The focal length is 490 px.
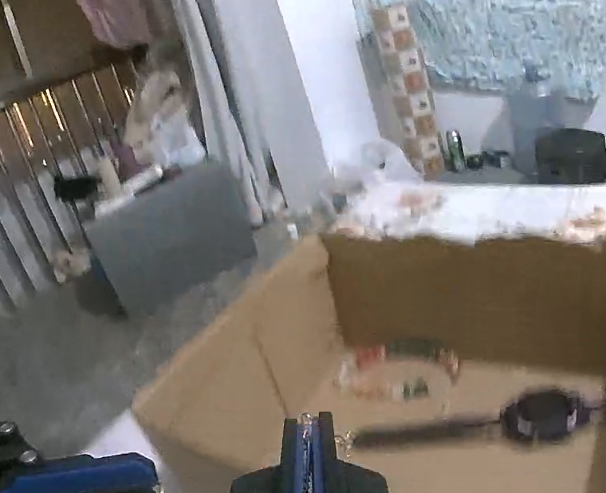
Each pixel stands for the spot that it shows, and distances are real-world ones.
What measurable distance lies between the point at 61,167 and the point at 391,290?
2602 millimetres

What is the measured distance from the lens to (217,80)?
1.891 metres

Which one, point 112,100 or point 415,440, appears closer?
point 415,440

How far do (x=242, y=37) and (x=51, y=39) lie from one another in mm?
1426

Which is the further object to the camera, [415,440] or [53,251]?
[53,251]

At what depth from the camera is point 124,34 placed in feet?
7.792

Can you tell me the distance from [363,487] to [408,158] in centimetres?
218.6

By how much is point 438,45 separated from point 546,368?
2002 millimetres

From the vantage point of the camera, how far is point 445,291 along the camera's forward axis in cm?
35.9

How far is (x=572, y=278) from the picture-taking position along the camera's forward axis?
0.298 meters

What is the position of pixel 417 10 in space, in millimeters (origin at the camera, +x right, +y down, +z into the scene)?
(505, -1074, 1990)

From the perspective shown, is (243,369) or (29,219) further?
(29,219)

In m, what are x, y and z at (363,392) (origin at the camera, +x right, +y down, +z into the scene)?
(0.048, 0.115, 0.374)

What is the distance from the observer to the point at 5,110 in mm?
2242

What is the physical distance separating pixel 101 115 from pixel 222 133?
113.4 cm

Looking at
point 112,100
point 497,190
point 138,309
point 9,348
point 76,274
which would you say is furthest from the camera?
point 112,100

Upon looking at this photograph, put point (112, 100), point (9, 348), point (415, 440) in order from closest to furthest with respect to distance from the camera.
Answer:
point (415, 440), point (9, 348), point (112, 100)

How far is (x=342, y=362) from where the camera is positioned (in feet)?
1.369

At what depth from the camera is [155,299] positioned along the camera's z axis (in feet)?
5.579

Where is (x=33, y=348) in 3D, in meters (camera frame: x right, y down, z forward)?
(-1.121, 0.390, 1.780)

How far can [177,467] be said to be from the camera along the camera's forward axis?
24.9cm

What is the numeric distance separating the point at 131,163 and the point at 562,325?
5.839 feet

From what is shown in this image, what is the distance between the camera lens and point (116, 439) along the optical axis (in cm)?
40.3
